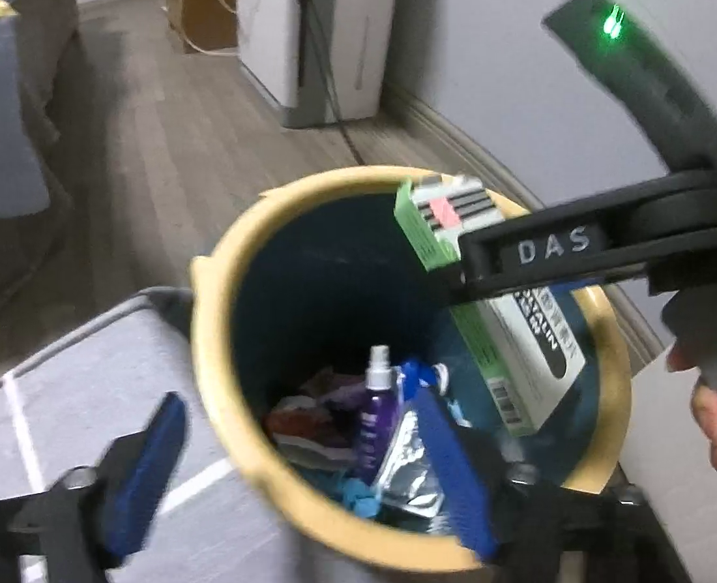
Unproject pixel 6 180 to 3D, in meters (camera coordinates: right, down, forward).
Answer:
(-0.395, -0.131, 0.314)

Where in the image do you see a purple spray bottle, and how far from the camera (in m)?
[379, 418], 0.341 m

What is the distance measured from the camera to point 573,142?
54.3 centimetres

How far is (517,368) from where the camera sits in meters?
0.174

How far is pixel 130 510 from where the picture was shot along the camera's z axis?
6.1cm

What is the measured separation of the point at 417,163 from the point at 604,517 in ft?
2.605

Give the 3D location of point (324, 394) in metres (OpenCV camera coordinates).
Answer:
(-0.031, 0.098, 0.371)

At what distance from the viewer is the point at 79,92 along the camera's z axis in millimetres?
874

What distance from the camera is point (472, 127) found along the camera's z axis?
2.385 feet

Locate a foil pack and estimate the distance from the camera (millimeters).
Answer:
(407, 470), 328 millimeters

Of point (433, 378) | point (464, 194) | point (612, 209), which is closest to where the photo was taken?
point (612, 209)

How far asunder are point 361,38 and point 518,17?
13.15 inches

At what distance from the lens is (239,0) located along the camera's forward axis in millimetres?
795

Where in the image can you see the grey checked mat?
(42,482)

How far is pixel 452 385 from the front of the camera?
40.6cm

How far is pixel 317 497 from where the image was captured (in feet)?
0.472

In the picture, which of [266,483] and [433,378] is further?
[433,378]

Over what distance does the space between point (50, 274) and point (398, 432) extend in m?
0.550

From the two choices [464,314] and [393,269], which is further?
[393,269]

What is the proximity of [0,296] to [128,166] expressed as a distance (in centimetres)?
36.4
